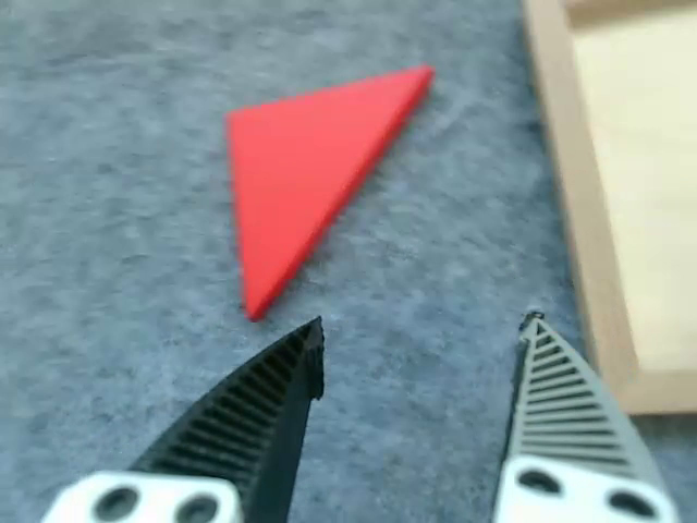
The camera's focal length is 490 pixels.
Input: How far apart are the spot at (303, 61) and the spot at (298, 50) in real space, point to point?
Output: 4 millimeters
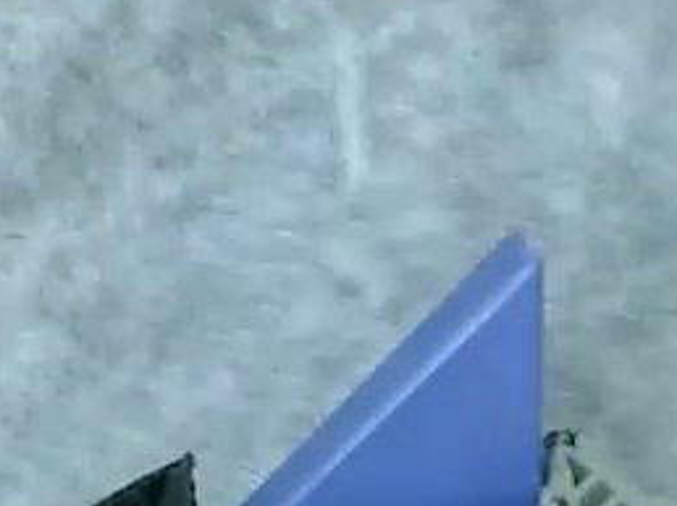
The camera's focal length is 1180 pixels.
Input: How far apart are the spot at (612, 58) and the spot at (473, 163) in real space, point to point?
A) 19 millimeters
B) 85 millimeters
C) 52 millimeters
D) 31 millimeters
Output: A) 19 millimeters
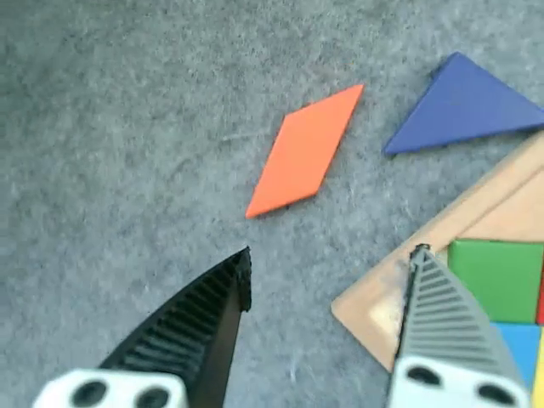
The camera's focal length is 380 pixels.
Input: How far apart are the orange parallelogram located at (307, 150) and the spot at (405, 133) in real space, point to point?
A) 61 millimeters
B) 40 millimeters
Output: B) 40 millimeters
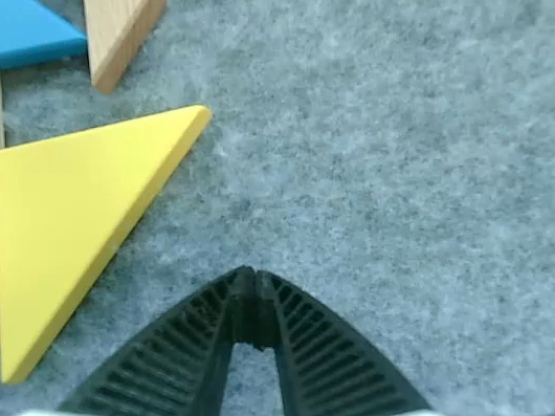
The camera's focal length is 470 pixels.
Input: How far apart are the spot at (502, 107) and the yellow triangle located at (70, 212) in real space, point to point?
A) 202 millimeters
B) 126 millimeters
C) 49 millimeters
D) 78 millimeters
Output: B) 126 millimeters
